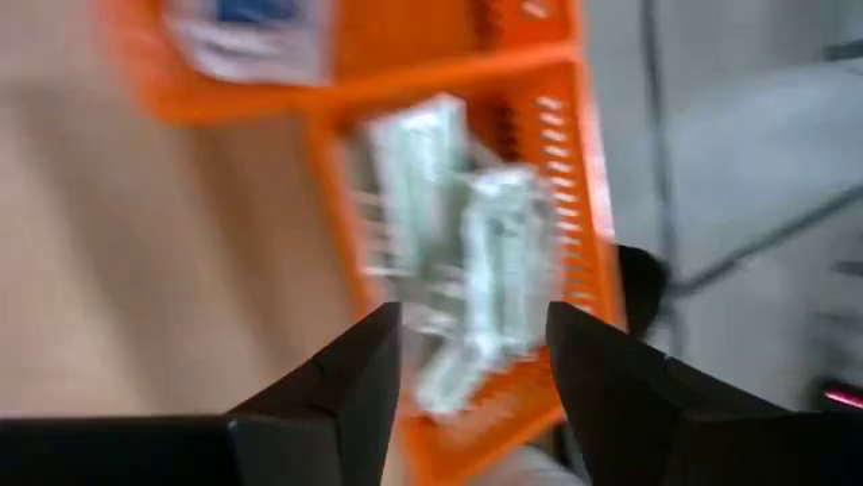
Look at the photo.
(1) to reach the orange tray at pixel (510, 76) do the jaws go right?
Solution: yes
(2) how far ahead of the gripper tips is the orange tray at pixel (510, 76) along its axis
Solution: 7.8 cm more.
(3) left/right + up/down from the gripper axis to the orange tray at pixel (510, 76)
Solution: Go 1.6 cm right and 5.6 cm up.
